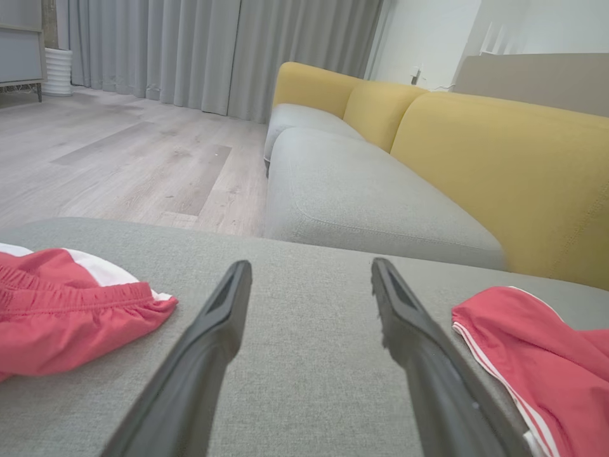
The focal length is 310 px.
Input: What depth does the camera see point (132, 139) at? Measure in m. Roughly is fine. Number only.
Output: 2.0
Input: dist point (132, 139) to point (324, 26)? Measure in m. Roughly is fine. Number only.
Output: 2.5
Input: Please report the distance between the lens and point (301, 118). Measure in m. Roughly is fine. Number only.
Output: 1.9
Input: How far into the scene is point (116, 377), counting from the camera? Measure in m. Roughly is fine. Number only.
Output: 0.2
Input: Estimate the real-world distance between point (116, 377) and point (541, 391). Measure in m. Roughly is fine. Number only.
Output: 0.3
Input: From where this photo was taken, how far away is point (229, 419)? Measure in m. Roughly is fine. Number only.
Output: 0.2
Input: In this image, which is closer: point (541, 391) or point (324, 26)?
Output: point (541, 391)
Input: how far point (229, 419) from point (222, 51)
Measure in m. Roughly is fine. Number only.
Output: 3.8
